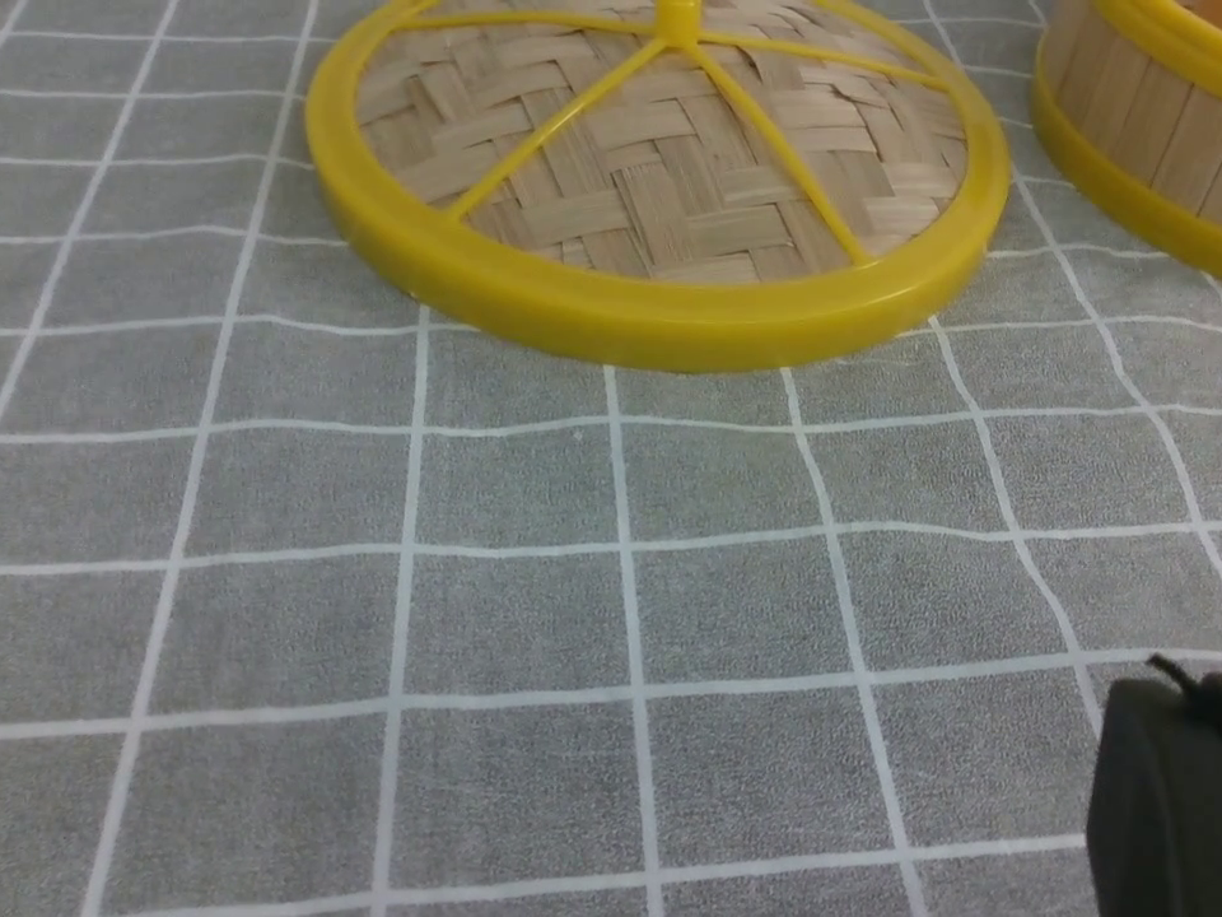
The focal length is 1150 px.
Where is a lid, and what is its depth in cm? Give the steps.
Position in the image: (661, 164)
Edges: (323, 185), (1008, 185)
Apparent size = 1008 - 323 = 685 px
Actual size ≈ 20.6 cm
Distance = focal length * actual size / apparent size = 1150 * 20.6 / 685 = 34.6 cm
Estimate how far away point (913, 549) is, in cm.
27.0
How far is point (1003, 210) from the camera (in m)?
0.383
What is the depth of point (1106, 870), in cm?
11.0
